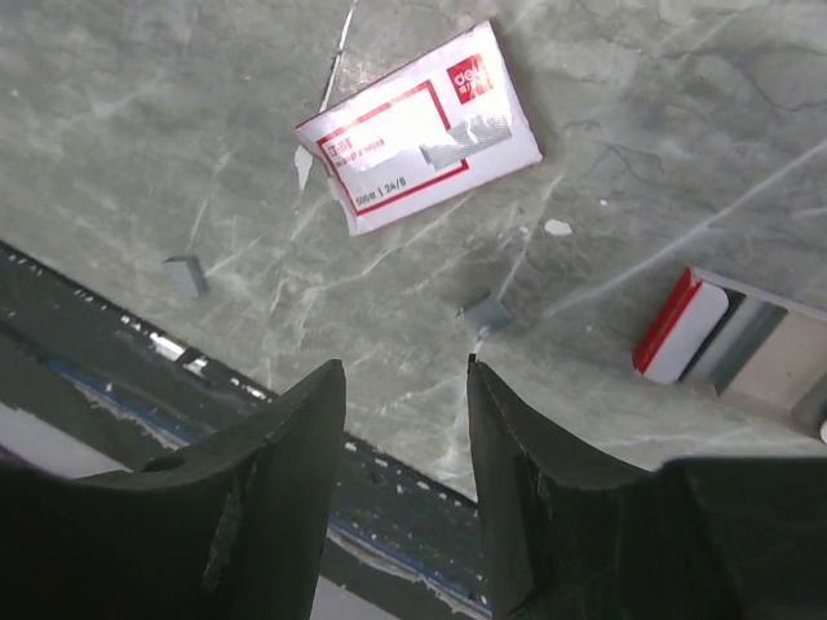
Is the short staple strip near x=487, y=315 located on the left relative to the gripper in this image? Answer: nope
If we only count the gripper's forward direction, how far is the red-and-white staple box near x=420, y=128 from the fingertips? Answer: about 51 mm
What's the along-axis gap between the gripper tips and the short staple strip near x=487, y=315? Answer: about 34 mm
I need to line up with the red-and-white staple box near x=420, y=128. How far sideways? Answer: right: 4 mm
